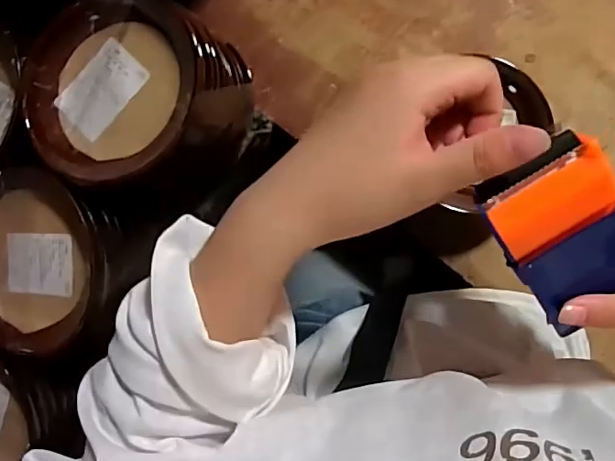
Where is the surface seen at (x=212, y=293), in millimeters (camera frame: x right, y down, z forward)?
(-44, 28, 256)

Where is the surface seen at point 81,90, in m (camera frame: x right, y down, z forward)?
(-0.178, -0.110, 0.405)

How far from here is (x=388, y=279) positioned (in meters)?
0.543

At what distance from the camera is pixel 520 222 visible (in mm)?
227

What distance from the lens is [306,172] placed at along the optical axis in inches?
9.36

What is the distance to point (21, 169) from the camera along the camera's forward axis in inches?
15.40

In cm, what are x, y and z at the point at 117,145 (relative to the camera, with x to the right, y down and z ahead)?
(-14.3, -6.4, 40.3)

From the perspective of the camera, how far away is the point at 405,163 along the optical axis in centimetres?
22.0

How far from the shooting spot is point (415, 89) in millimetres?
224

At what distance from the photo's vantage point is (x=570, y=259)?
24.5 cm

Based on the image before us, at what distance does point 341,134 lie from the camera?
23.5 centimetres

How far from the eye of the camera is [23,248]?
16.88 inches
